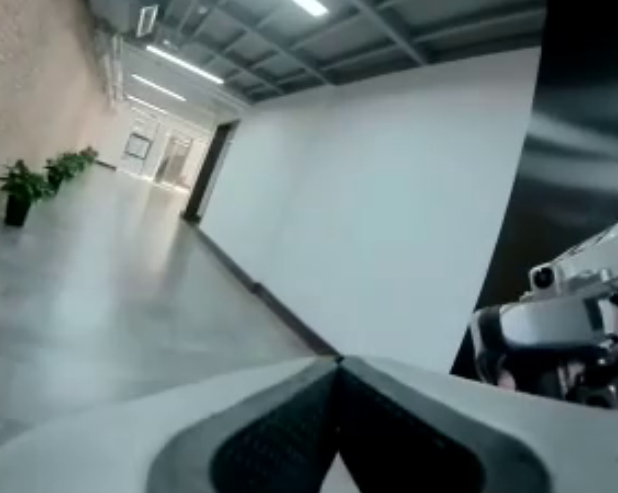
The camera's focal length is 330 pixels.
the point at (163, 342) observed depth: 2.2 metres
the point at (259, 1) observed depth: 2.7 metres
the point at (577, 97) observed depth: 0.8 metres
